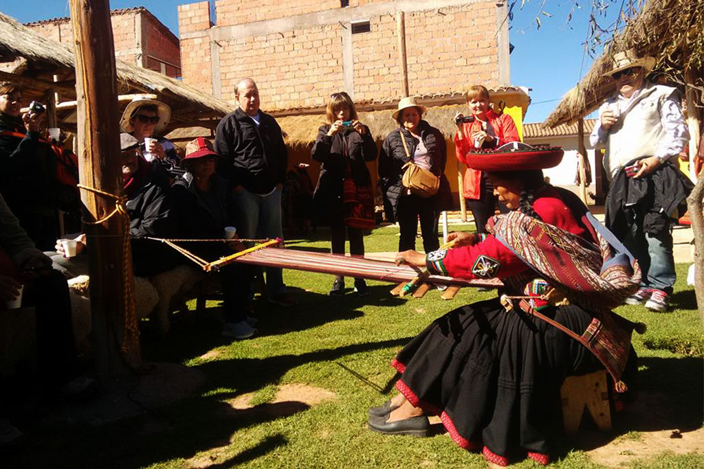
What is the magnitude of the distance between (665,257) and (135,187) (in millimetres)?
4181

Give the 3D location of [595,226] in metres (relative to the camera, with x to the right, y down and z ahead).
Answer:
(1.12, -0.04, 2.51)

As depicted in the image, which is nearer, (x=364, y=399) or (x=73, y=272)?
(x=364, y=399)

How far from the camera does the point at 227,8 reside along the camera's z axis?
19.3 m

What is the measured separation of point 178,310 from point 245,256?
6.59 ft

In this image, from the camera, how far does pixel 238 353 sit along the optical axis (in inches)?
153

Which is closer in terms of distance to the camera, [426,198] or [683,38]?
[683,38]

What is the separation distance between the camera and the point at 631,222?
15.2 ft

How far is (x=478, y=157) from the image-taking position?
2.50 m

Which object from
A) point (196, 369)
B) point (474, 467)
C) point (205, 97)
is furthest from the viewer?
point (205, 97)

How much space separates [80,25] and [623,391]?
129 inches

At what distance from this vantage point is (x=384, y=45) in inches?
696

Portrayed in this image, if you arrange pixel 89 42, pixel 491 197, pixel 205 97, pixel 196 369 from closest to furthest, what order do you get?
pixel 89 42 < pixel 196 369 < pixel 491 197 < pixel 205 97

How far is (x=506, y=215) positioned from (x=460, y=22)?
52.5ft

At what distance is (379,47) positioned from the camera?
17688 mm

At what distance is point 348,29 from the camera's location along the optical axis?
17.8 metres

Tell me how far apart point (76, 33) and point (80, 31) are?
29 mm

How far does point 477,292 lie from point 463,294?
0.18 meters

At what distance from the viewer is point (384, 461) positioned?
238 cm

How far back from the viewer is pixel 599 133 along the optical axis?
484 centimetres

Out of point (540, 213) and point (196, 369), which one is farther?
point (196, 369)

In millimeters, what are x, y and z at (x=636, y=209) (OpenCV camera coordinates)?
(2337, -209, 4500)

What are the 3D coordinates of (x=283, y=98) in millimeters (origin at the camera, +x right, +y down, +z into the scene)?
(-2276, -4530, 18219)
